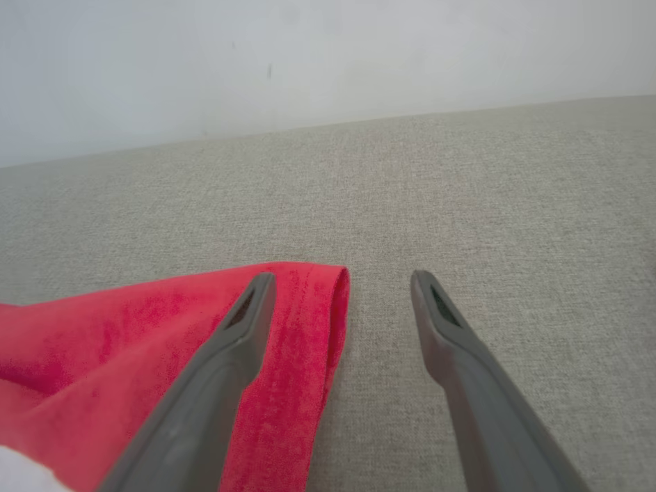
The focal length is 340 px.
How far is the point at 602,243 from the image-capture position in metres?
0.167

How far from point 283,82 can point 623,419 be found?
45.9 cm

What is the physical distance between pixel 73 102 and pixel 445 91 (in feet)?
1.618

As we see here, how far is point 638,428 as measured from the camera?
11.2cm

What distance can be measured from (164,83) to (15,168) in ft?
0.633

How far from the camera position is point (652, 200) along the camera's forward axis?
0.182 metres

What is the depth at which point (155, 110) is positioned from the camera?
48.8 centimetres

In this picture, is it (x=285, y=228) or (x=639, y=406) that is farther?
(x=285, y=228)

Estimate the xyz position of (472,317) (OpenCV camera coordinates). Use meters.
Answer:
(0.068, 0.034, 0.154)

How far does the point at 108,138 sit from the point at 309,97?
0.308 meters

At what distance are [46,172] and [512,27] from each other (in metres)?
0.510

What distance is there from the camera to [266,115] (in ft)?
1.568

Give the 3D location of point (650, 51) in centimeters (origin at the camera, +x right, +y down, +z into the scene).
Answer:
(37.0, -22.7, 36.3)

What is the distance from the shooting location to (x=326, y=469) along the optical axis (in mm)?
127

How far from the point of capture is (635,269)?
0.154m

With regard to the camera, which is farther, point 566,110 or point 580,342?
point 566,110

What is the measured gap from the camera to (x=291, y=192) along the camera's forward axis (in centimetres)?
24.7

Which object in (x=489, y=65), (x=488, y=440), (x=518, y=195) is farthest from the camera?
(x=489, y=65)

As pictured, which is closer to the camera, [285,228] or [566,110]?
[285,228]

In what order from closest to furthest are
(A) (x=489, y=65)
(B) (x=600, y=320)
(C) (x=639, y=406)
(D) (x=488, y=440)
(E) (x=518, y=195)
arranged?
(D) (x=488, y=440) → (C) (x=639, y=406) → (B) (x=600, y=320) → (E) (x=518, y=195) → (A) (x=489, y=65)

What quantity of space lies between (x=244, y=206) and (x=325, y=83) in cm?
26.6

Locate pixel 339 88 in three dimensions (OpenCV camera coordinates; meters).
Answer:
(0.016, -0.196, 0.441)

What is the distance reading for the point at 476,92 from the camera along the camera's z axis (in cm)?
42.3
